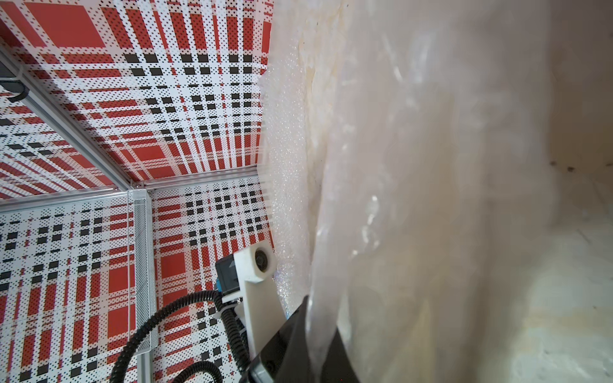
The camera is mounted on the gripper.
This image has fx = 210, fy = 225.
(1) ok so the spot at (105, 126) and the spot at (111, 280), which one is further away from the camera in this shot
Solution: spot at (111, 280)
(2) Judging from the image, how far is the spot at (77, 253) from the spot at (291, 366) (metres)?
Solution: 0.96
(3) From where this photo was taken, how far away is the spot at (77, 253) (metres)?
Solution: 0.67
